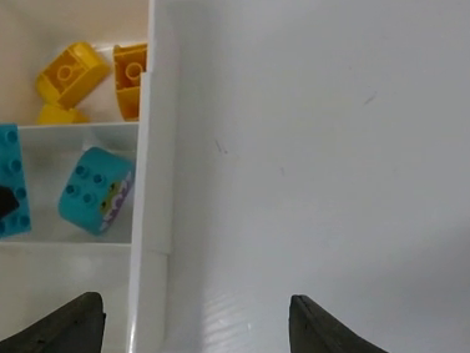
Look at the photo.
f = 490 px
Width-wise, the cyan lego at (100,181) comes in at 0.043 m.
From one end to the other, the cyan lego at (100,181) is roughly 0.060 m.
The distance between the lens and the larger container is 0.385 m.
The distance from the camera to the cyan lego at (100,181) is 0.364 m.
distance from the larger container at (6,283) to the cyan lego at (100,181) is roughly 0.113 m
